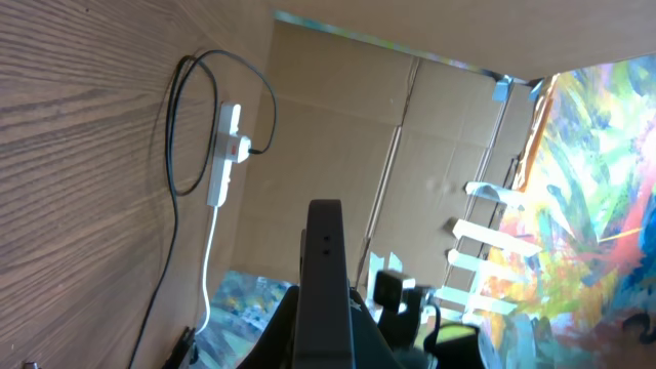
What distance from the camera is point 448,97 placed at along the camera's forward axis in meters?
1.020

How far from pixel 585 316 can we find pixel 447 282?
0.542 metres

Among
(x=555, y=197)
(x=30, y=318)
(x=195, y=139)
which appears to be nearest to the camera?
(x=30, y=318)

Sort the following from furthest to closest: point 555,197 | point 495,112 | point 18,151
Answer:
1. point 555,197
2. point 495,112
3. point 18,151

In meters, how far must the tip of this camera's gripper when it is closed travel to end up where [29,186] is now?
0.238

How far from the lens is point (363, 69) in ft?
3.274

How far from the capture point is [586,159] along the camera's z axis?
107.3 cm

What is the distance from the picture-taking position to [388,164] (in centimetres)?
106.4

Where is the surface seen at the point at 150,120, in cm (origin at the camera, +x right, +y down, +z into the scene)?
(-19.5, -7.1, 36.2)

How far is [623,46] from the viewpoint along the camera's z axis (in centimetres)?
60.2

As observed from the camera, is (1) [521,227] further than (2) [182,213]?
Yes

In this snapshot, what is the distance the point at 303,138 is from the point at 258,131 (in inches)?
5.54

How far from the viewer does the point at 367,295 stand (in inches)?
46.17

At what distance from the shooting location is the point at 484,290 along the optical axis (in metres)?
1.178

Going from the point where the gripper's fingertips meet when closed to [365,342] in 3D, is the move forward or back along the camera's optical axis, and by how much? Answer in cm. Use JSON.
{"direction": "back", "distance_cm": 3.3}

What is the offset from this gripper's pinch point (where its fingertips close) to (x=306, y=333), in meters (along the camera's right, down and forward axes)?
(-0.003, -0.005, -0.031)

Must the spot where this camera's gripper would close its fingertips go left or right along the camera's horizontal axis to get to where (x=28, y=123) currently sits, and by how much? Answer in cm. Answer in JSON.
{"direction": "left", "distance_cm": 19.0}

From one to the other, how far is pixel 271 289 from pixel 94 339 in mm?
835

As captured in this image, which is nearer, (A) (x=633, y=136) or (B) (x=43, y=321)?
(B) (x=43, y=321)

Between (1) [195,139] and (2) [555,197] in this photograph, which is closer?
(1) [195,139]

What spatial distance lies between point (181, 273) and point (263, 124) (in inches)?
21.88

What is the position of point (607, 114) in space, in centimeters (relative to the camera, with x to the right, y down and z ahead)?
(87.9, -22.4, 104.0)

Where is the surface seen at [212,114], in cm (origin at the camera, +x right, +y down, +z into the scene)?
(-20.3, -12.4, 58.0)

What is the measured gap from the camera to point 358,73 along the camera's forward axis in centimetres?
100.0

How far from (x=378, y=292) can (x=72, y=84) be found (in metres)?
0.354

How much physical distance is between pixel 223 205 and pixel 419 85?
0.668 meters

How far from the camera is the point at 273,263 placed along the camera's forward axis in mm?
1132
